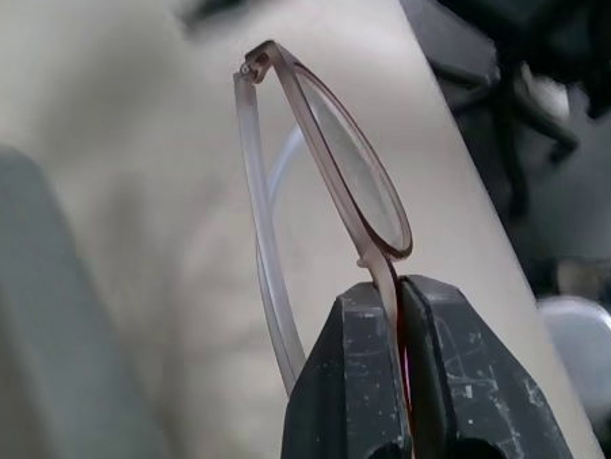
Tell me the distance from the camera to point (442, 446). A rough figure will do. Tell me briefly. I'd estimate 61 millimeters.
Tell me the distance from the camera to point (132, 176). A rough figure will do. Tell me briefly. I'd estimate 193 millimeters.
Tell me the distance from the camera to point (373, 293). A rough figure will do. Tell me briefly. I'd estimate 86 millimeters.
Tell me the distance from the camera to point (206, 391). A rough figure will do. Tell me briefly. I'd estimate 159 millimeters.
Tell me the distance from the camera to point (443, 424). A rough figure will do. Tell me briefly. I'd estimate 62 millimeters.
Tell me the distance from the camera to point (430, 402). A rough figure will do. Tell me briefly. I'd estimate 67 millimeters.
